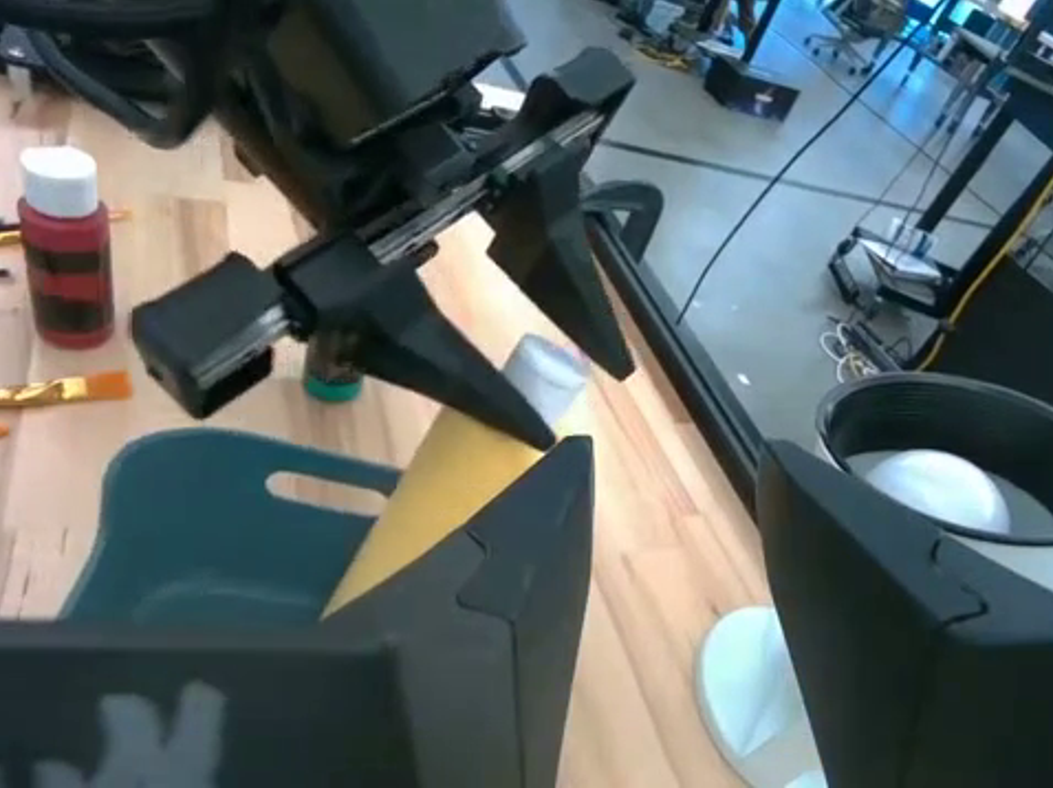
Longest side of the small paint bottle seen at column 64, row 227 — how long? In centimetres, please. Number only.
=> 10.0
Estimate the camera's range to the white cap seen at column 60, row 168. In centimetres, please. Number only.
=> 31.0
